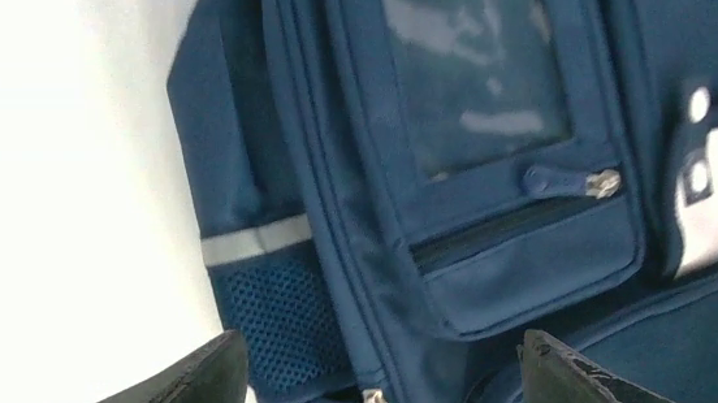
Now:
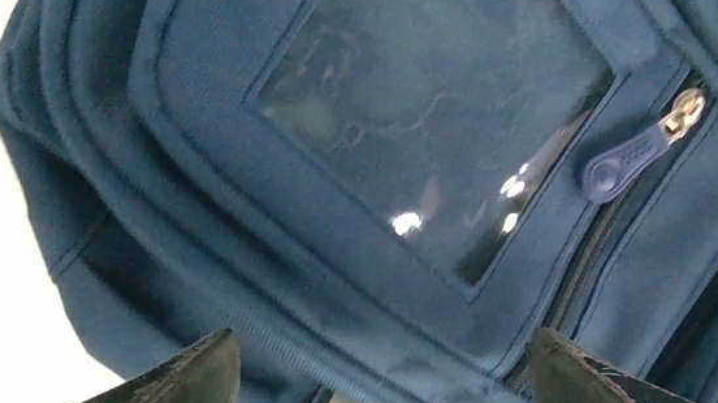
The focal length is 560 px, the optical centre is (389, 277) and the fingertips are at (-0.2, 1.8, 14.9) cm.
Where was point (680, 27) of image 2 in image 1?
[623, 137]
